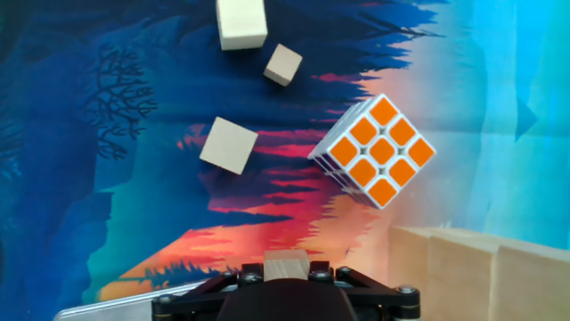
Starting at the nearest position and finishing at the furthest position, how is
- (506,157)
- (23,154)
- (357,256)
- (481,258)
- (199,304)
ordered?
1. (199,304)
2. (481,258)
3. (23,154)
4. (357,256)
5. (506,157)

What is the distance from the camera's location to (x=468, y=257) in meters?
0.223

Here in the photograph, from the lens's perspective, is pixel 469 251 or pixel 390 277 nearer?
pixel 469 251

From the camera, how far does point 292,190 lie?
0.308 m

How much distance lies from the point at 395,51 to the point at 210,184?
0.180 meters

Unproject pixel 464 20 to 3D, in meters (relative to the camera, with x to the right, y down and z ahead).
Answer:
(0.146, -0.121, 0.335)

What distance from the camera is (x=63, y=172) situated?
0.278m

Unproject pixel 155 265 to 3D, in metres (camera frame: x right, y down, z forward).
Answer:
(-0.095, 0.071, 0.289)

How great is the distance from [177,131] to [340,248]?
0.499 feet

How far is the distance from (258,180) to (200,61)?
0.318 feet

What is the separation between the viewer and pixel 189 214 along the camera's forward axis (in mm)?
294

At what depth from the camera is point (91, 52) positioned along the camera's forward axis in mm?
282

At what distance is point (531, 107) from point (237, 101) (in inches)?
9.86

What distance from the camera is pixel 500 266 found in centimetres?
20.1

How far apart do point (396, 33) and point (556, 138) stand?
169 millimetres

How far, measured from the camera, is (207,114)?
11.67 inches

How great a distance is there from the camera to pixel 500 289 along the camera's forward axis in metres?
0.199

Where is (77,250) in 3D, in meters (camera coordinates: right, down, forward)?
(-0.146, 0.058, 0.280)

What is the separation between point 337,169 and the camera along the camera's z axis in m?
0.271

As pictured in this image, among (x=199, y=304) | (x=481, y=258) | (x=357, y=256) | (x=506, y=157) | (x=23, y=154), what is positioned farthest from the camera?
(x=506, y=157)

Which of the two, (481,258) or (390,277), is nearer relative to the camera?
(481,258)

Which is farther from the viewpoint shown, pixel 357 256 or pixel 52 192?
pixel 357 256

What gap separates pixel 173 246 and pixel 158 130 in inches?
3.31
